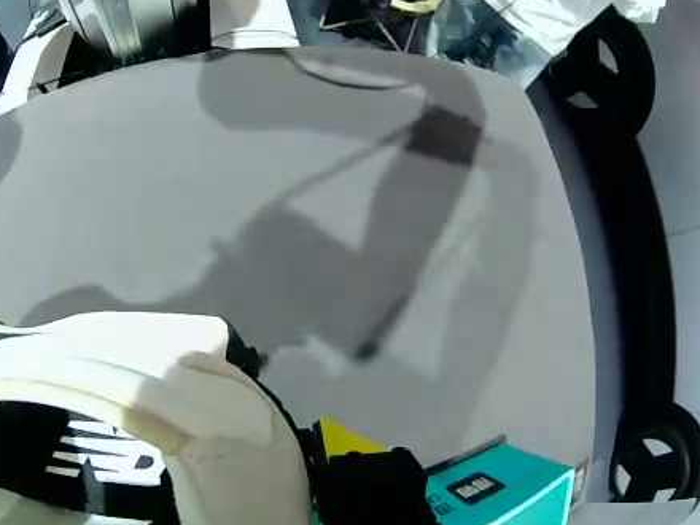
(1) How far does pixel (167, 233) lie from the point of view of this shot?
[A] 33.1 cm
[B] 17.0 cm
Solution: [A] 33.1 cm
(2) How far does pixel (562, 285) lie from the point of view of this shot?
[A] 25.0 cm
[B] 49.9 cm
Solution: [B] 49.9 cm
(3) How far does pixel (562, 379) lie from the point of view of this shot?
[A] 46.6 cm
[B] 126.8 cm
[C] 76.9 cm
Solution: [A] 46.6 cm
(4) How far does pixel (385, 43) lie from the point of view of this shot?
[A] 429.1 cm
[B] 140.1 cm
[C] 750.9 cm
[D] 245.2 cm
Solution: [B] 140.1 cm
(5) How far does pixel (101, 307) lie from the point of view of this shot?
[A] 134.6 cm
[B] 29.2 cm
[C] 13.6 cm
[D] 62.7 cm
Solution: [B] 29.2 cm
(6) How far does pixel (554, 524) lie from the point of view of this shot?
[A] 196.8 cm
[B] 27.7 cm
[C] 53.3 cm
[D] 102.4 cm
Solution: [B] 27.7 cm
